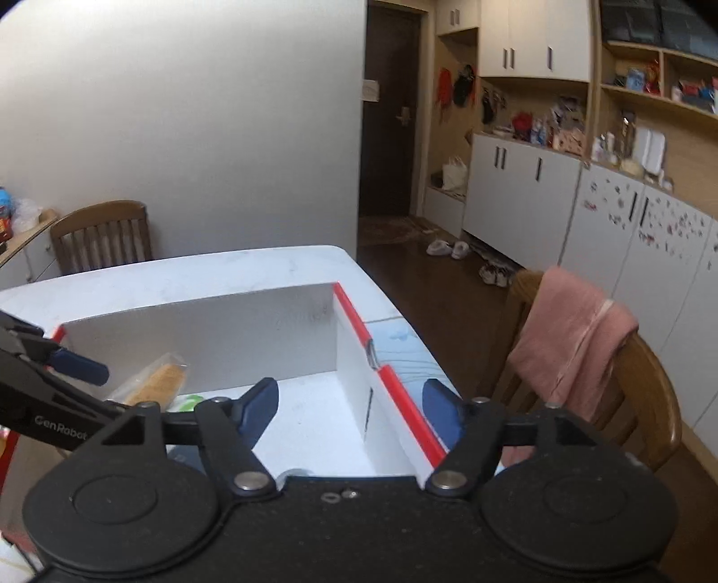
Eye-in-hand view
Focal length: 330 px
Q1. How far does the camera sit from the spot at pixel column 181, row 353 (mm)?
A1. 283 mm

Q2. How far does the camera sit from the spot at pixel column 470, row 191 (mm)?
A2. 2353 mm

Q3. How far does the camera sit from the spot at pixel column 590, row 242 (mm)?
A3. 1421 mm

